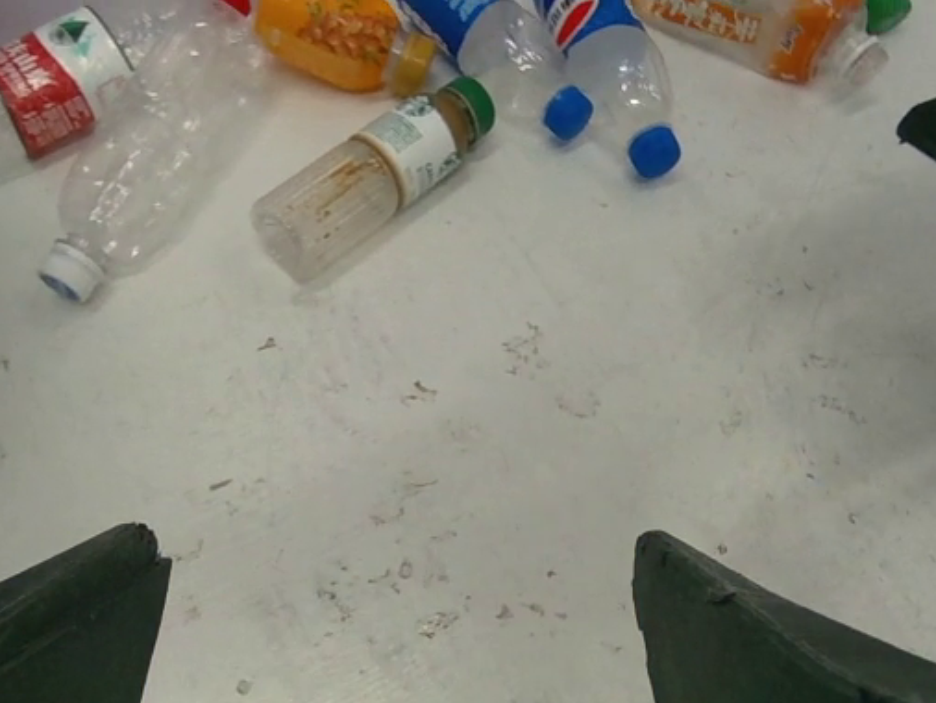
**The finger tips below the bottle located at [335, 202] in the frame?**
Yes.

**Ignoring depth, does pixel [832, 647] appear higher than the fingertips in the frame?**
No.

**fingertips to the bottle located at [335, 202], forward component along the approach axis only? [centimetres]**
32.3 centimetres in the pointing direction.

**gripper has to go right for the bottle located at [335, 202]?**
no

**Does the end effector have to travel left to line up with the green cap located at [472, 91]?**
no

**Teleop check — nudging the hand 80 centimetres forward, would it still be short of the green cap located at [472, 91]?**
no

